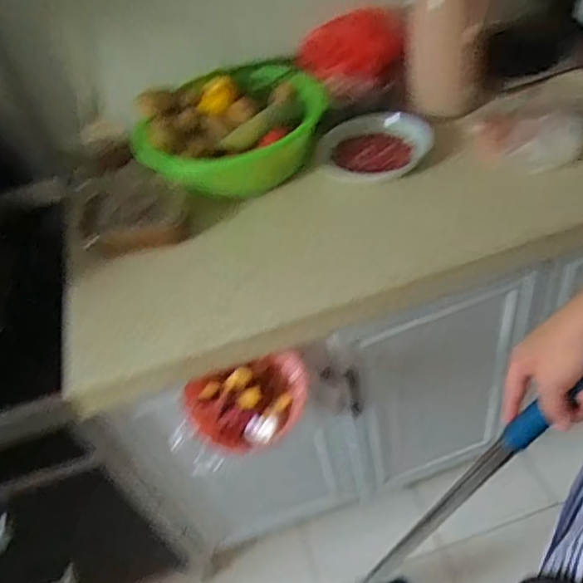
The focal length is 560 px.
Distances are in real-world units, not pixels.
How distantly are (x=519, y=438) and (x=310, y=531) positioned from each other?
0.998 metres

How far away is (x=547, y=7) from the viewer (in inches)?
40.69

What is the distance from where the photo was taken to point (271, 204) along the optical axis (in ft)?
3.091

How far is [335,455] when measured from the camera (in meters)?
1.202

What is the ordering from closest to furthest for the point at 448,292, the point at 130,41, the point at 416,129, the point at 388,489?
1. the point at 448,292
2. the point at 416,129
3. the point at 130,41
4. the point at 388,489

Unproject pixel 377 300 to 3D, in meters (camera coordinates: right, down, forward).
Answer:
(0.126, 0.013, 0.814)

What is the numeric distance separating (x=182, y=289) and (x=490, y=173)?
0.546 metres

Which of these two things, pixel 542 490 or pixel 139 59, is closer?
pixel 139 59

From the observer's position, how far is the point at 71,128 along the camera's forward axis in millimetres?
1083

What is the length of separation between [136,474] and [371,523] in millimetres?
646

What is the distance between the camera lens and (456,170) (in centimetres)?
92.7

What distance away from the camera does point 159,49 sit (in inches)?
47.36

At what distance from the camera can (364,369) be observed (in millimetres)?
956

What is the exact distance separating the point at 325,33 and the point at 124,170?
0.487m

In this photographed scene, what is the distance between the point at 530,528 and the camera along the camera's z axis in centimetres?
132.6

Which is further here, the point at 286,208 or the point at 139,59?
the point at 139,59

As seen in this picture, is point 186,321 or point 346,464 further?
point 346,464

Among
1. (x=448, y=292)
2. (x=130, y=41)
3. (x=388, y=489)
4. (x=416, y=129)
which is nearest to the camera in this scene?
(x=448, y=292)

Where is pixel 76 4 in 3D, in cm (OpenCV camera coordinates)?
(-40.8, -54.5, 105.5)

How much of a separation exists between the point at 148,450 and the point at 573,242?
77.3cm

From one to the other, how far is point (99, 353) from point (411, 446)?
0.756 m

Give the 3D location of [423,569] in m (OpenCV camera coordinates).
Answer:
(0.307, 0.643, 1.286)

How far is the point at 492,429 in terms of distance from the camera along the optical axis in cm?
128.9
